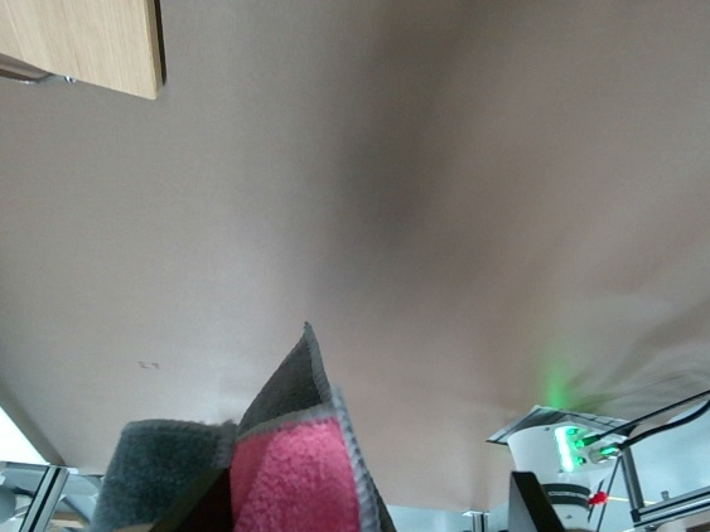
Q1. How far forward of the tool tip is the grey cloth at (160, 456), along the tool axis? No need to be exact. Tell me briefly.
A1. Something like 11 millimeters.

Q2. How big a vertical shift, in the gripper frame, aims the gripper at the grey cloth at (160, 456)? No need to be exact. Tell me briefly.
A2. 4 millimeters up in the wrist view.

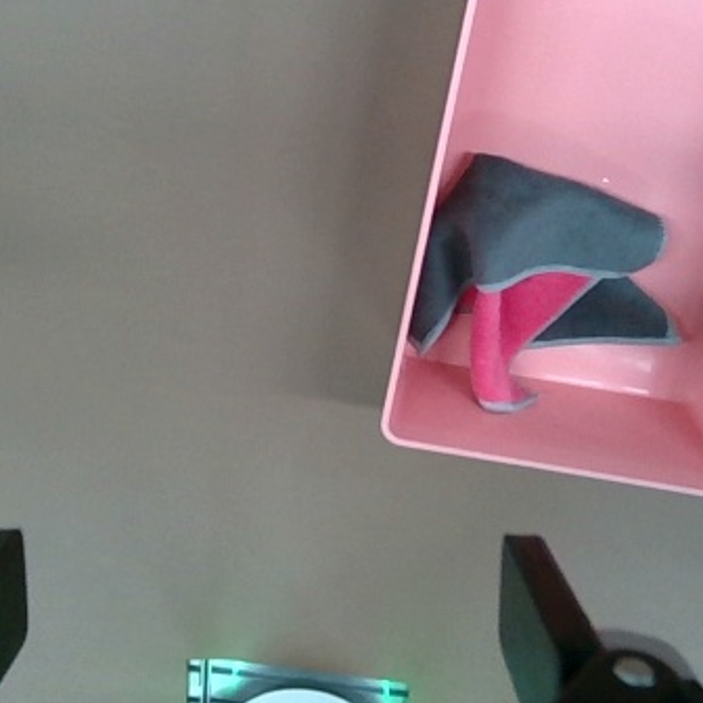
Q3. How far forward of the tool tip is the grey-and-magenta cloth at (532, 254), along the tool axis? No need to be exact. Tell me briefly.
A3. Something like 366 millimeters.

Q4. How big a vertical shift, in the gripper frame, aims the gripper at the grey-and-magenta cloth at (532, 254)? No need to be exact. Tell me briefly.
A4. 20 millimeters up in the wrist view.

